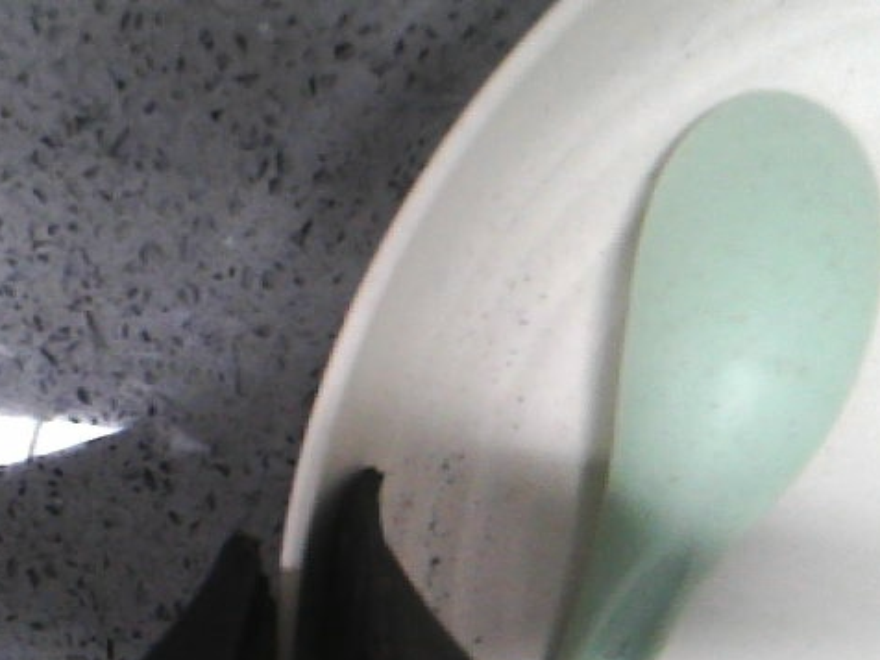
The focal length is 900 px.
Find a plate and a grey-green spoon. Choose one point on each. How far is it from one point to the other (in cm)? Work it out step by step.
Plate: at (472, 361), depth ~ 14.2 cm
Grey-green spoon: at (755, 285), depth ~ 14.0 cm
Offset across the image ~ 4.5 cm
Depth offset = 14.2 - 14.0 = 0.2 cm
Straight-line distance = sqrt(offset across the image**2 + depth offset**2) = sqrt(4.5**2 + 0.2**2) = 4.5 cm
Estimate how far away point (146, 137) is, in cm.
13.5
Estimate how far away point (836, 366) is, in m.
0.14
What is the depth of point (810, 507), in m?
0.15
